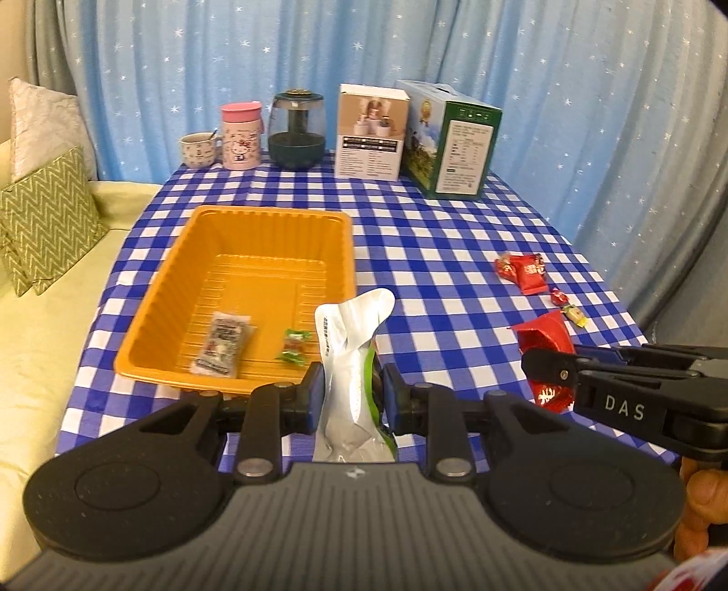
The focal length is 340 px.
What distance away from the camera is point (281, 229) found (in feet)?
1.466

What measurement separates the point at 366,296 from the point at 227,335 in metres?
0.214

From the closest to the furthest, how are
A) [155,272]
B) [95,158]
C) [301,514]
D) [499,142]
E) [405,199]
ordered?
[301,514] < [155,272] < [405,199] < [499,142] < [95,158]

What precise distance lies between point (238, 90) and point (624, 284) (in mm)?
1531

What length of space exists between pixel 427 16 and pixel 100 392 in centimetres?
97.5

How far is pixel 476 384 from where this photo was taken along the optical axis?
34.5cm

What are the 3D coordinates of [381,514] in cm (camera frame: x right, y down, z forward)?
(0.5, 3.9, 4.8)

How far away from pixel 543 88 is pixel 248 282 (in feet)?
3.061

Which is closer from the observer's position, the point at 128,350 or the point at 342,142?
the point at 128,350

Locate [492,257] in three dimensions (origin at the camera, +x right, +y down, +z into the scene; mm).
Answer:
(228, -50, 532)

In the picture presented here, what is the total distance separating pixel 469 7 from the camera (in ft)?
2.022

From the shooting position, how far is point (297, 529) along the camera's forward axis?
44 millimetres

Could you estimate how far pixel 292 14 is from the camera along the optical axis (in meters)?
0.689

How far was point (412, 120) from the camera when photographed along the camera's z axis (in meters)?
0.660

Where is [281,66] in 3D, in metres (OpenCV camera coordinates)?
(-0.205, -0.622, 0.793)

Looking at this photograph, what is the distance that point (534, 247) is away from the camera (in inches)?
22.33

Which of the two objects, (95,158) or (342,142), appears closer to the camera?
(342,142)

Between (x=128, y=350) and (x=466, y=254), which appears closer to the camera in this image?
(x=128, y=350)

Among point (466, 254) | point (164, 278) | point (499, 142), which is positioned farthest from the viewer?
point (499, 142)

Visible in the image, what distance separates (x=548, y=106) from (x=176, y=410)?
107.9cm

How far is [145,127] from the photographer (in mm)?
961

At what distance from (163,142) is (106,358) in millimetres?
991

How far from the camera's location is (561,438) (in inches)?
2.42
